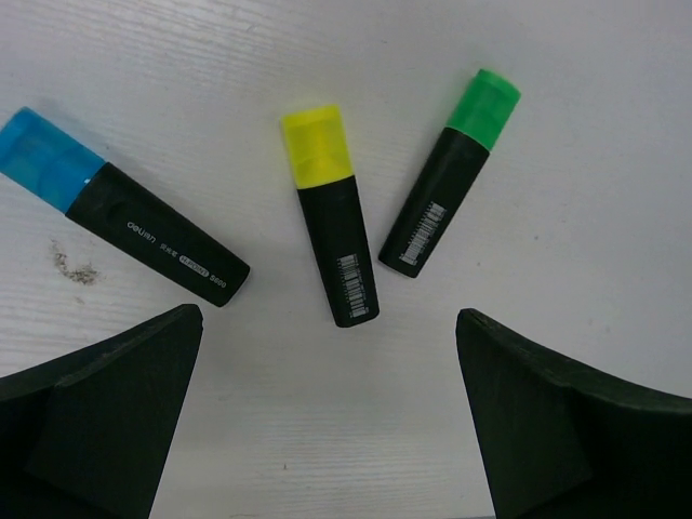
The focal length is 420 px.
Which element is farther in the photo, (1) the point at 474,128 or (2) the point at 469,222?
(2) the point at 469,222

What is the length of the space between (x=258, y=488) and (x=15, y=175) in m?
0.190

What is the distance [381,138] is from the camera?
204mm

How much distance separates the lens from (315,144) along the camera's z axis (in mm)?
182

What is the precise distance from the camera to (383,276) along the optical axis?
0.222 meters

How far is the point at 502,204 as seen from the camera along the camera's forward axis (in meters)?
0.232

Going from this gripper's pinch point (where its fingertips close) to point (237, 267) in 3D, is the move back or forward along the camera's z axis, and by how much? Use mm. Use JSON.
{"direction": "forward", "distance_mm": 42}

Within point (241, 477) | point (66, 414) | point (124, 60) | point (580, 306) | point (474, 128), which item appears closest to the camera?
point (66, 414)

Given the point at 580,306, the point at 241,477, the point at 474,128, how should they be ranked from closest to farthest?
the point at 474,128, the point at 241,477, the point at 580,306

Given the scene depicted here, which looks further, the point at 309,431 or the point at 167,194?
the point at 309,431

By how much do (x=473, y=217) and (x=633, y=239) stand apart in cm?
12.0

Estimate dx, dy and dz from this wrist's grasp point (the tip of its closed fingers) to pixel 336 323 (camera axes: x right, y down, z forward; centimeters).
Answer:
(0.3, 1.2, 6.4)

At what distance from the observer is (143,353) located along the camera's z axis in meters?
0.108

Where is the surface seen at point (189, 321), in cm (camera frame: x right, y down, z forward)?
(-5.0, 1.8, 14.0)

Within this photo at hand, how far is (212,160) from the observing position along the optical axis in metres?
0.185

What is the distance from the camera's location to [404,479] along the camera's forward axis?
261 mm

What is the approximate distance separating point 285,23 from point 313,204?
78 millimetres

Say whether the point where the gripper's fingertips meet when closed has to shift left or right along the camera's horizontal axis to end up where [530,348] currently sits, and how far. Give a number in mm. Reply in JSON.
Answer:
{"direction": "right", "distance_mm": 51}

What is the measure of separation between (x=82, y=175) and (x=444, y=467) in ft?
0.838

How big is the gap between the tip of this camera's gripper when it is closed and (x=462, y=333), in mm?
47

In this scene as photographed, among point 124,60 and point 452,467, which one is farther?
point 452,467

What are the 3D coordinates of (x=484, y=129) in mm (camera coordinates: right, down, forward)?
(68, -66, 201)

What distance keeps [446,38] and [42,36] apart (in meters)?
0.170

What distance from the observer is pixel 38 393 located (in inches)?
2.84

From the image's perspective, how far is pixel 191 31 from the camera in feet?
0.561

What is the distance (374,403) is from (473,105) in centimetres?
16.6

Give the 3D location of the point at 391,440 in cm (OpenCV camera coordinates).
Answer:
(3.0, 10.4, 25.0)
